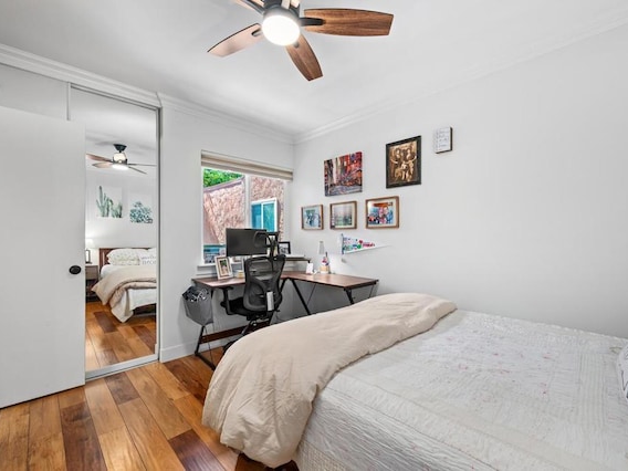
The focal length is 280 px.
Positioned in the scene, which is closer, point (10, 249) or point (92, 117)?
point (10, 249)

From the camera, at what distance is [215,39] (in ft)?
6.50

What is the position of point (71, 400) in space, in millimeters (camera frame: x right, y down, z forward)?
(-1780, 1219, 2145)

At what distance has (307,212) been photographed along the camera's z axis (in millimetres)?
3749

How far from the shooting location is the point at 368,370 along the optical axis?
118 cm

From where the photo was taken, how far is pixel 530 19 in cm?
173

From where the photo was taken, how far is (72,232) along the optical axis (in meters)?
2.32

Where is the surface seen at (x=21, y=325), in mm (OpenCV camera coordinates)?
(-2114, 655, 2128)

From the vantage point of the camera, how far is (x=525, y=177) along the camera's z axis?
2004 mm

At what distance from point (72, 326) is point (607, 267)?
3.86 meters

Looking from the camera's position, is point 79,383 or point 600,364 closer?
point 600,364

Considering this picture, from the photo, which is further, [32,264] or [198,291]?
[198,291]

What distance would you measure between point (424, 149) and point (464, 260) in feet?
3.54

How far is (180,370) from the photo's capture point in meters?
2.60

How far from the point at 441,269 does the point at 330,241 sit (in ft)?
4.58

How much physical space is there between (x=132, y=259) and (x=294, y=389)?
2954 millimetres

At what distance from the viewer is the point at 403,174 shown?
274 centimetres

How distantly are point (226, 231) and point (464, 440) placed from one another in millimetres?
2904

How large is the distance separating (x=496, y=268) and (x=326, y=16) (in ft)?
6.81

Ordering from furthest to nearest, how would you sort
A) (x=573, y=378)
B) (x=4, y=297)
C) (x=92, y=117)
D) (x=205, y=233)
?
(x=205, y=233)
(x=92, y=117)
(x=4, y=297)
(x=573, y=378)

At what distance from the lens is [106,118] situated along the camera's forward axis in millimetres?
2666

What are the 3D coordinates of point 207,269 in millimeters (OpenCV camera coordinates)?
(-1163, 373, 3142)

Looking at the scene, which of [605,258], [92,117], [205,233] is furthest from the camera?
[205,233]
